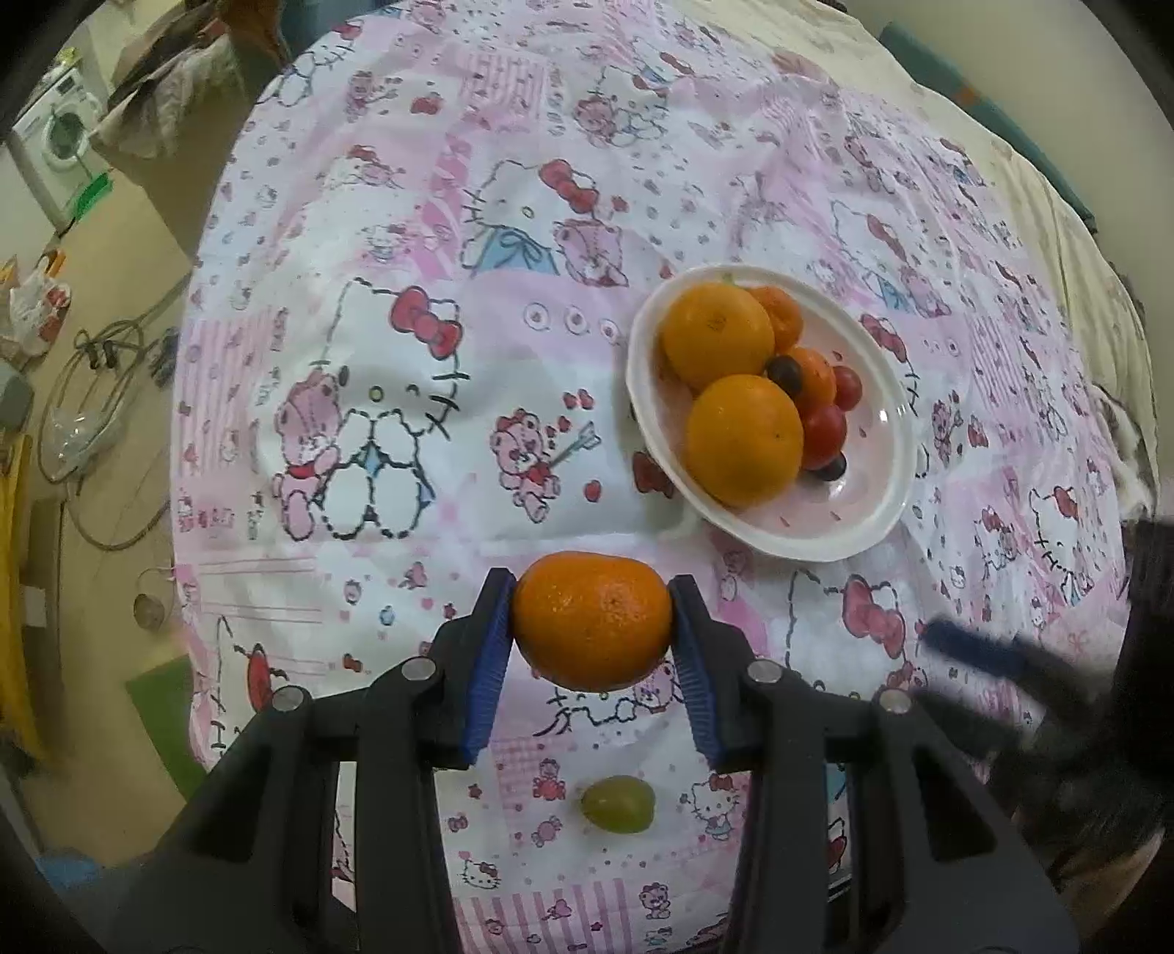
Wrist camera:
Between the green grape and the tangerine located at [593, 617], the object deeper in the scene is the green grape.
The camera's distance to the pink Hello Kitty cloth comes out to 10 in.
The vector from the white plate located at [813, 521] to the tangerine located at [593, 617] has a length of 7 in.
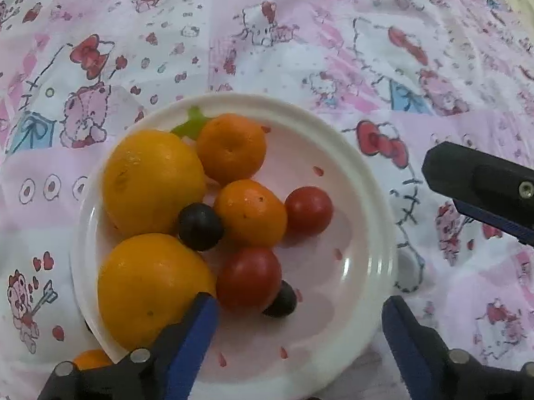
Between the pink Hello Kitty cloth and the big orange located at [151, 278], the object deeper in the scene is the pink Hello Kitty cloth.
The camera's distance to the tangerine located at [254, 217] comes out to 6 in.
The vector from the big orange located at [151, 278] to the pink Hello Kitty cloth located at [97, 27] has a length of 10 in.
